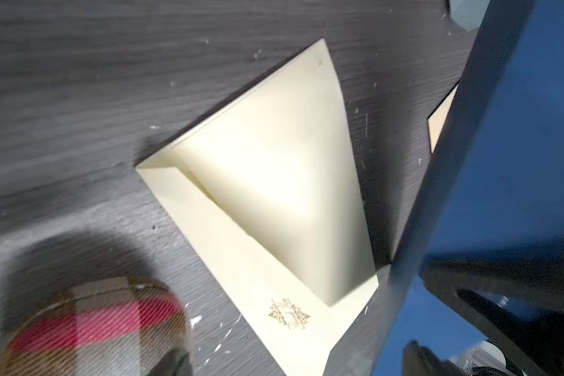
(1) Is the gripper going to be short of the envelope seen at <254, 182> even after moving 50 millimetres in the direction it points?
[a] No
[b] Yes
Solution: b
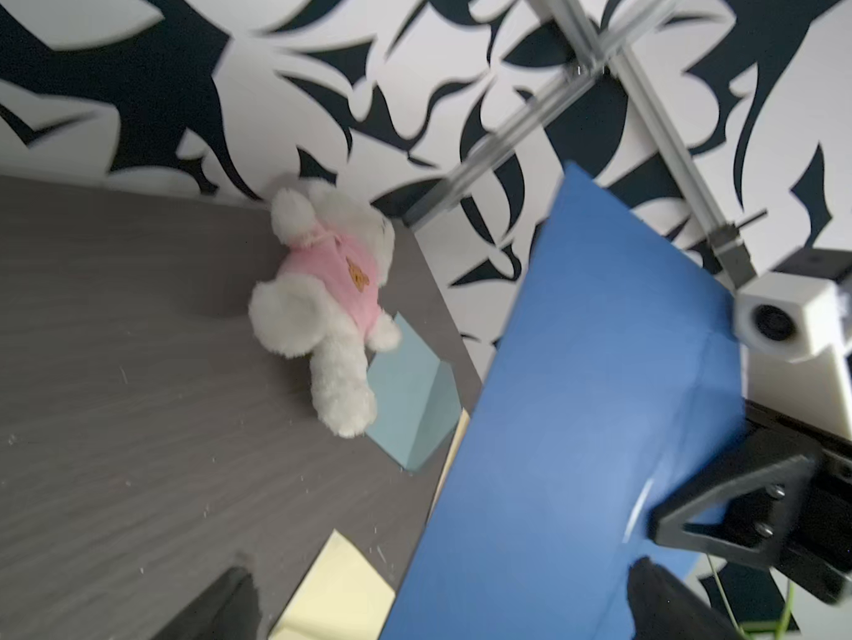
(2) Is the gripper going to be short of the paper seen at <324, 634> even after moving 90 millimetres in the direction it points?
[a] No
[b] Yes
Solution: b
